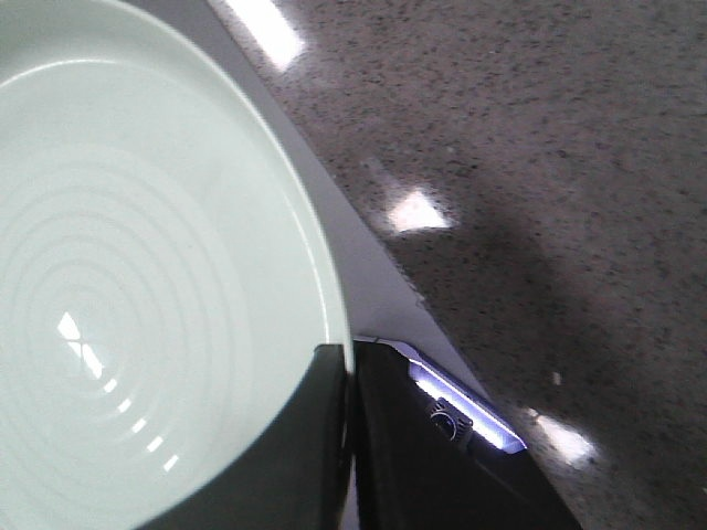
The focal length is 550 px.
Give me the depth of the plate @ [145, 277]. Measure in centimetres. Estimated at 15 cm.
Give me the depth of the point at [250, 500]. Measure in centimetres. Estimated at 6 cm.
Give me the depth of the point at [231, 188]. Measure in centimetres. Estimated at 14 cm.
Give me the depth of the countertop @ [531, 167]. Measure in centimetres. Estimated at 25 cm.
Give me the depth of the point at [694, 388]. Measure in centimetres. Estimated at 22 cm.
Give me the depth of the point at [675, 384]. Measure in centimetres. Estimated at 22 cm.
